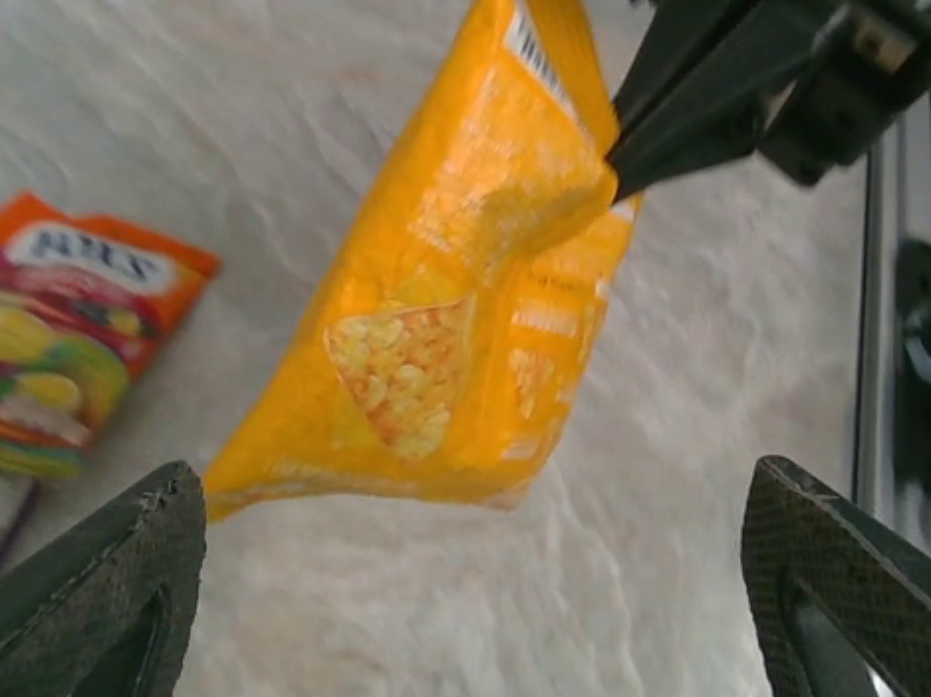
(1) If the orange packet at (4, 368) and the yellow-orange packet at (437, 354) swapped places, would the orange packet at (4, 368) look smaller to the camera afterward?
(A) yes
(B) no
Solution: (B) no
(2) If a box is put right beside the orange packet at (4, 368) on its left-hand side in the picture, is it horizontally closer to the yellow-orange packet at (437, 354) than the orange packet at (4, 368) is?
(A) yes
(B) no
Solution: (B) no
(3) If a sensor reports each object's distance from the lens in meters, which reading would be lower, the orange packet at (4, 368) or the yellow-orange packet at (437, 354)?
(A) the orange packet
(B) the yellow-orange packet
Solution: (B) the yellow-orange packet
(4) If the photo is rotated 180 degrees, on which side of the orange packet at (4, 368) does the yellow-orange packet at (437, 354) appear, right or left?
(A) right
(B) left
Solution: (B) left
